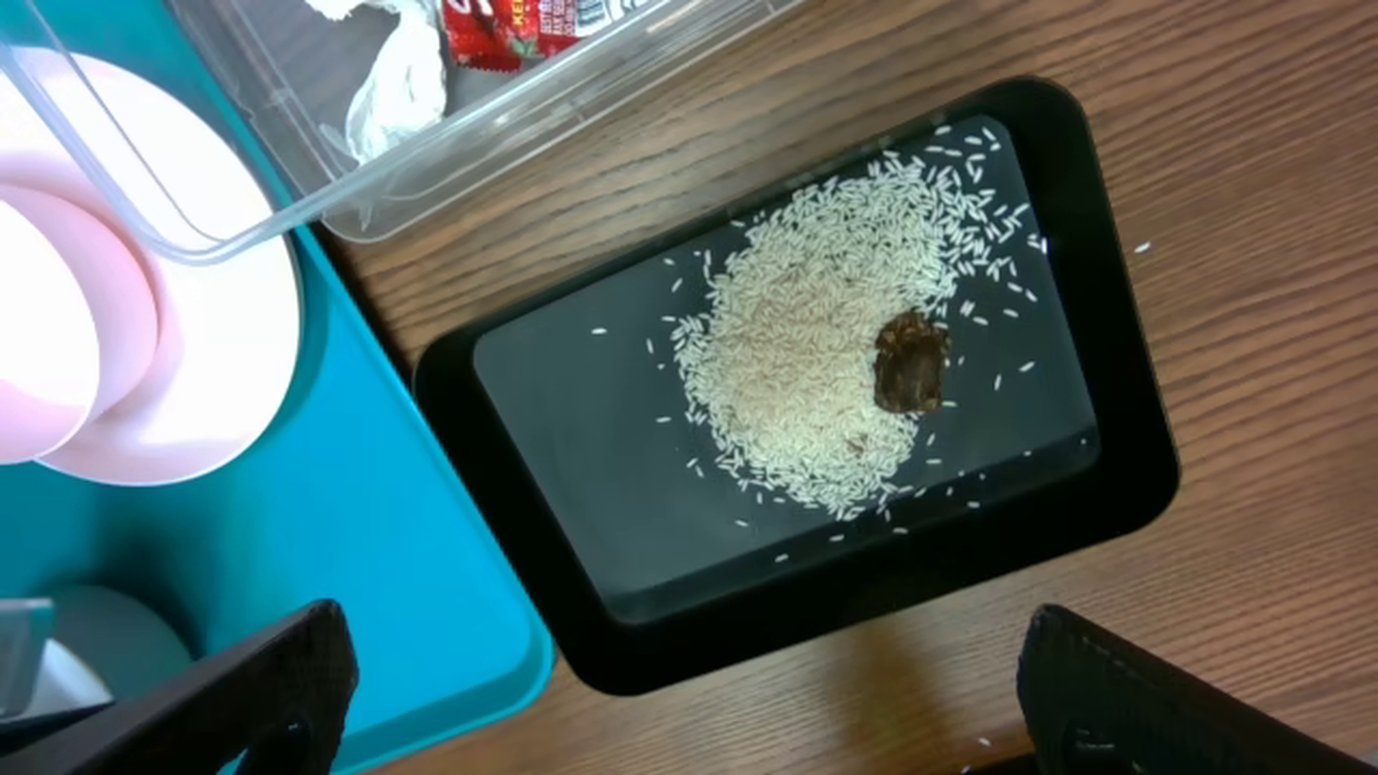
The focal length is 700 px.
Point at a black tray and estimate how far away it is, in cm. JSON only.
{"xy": [668, 595], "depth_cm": 35.2}
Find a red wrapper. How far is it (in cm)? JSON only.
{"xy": [504, 33], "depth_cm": 24.2}
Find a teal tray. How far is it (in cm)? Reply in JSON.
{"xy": [336, 517], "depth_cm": 34.7}
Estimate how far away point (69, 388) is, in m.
0.324
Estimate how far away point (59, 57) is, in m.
0.272
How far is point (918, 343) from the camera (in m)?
0.287
